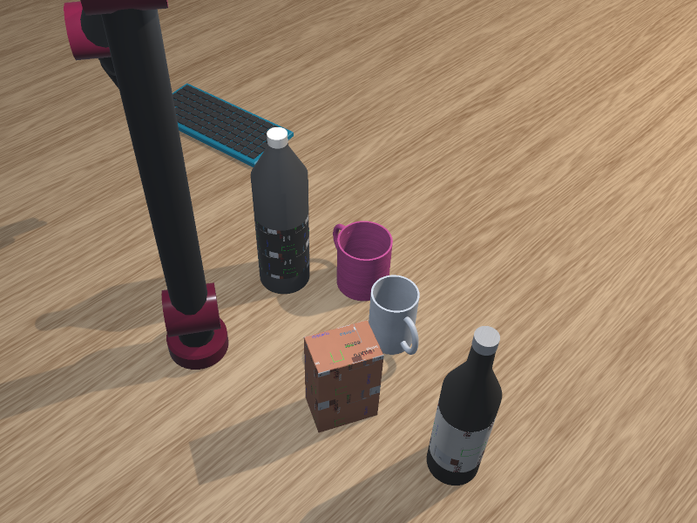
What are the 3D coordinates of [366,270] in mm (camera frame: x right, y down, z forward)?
(29, 15, 1210)

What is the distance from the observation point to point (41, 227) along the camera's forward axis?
1.364 m

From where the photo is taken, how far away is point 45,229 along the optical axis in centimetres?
136.1

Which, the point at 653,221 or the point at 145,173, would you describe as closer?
the point at 145,173

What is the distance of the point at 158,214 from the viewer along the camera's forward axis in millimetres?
932

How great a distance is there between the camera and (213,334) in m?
1.167

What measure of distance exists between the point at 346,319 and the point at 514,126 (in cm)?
65.2

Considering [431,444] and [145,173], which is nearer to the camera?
[145,173]

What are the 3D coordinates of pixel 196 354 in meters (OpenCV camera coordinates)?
(-0.235, 0.143, 1.141)

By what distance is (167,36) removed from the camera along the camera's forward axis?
1.820 metres

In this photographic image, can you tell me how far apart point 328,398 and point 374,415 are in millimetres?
111

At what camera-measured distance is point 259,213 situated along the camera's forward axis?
3.775 ft

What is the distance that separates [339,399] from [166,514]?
0.280 meters

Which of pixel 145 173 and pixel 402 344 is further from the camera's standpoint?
pixel 402 344

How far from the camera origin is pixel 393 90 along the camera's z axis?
5.549 ft

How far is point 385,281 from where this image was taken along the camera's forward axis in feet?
3.823

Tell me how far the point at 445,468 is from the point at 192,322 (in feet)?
1.380

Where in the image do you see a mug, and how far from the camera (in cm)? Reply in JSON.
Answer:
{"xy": [362, 246], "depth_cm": 129.4}
